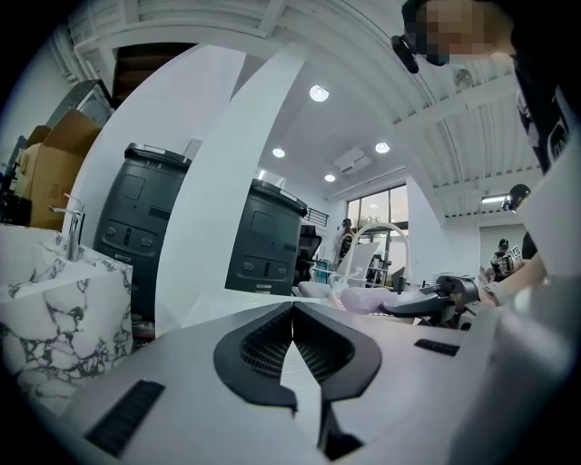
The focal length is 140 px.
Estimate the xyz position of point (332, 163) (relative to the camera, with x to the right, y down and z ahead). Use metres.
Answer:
(1.854, -3.026, 5.439)

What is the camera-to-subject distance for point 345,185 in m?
6.380

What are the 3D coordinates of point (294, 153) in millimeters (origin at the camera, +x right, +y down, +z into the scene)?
(190, -3386, 5271)

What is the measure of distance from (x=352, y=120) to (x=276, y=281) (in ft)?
16.831

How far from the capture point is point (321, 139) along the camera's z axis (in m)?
4.416

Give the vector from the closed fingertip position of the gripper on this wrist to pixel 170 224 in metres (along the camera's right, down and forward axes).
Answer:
(-0.349, -0.078, 0.206)

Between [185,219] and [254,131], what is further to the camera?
[254,131]

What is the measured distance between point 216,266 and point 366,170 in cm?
661.8

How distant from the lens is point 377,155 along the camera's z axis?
4.347 metres

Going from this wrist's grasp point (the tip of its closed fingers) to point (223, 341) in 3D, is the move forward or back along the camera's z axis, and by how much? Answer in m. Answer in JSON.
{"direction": "back", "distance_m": 0.056}

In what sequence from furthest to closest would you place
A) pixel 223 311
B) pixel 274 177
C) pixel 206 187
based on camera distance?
pixel 274 177 > pixel 206 187 > pixel 223 311

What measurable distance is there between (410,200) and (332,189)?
3.866m

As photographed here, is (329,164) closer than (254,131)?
No

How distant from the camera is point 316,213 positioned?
6.951 meters

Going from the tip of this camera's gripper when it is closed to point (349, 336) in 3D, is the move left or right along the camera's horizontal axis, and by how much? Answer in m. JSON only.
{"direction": "right", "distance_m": 0.023}

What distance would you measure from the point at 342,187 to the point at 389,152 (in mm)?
2862

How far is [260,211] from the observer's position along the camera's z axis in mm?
758

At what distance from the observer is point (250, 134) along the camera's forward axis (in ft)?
1.447

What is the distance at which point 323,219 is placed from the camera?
7230mm

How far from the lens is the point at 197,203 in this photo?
14.05 inches

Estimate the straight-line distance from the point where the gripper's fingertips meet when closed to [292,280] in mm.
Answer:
833

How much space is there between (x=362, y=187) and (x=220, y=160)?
22.793ft

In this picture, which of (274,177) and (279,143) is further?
(274,177)

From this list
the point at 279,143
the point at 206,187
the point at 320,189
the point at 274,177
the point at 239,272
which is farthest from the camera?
the point at 320,189

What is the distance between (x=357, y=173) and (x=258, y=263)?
6.413 metres

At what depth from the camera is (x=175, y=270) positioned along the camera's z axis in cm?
31.7

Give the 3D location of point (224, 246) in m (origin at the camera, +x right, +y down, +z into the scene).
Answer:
(-0.201, 0.041, 0.396)
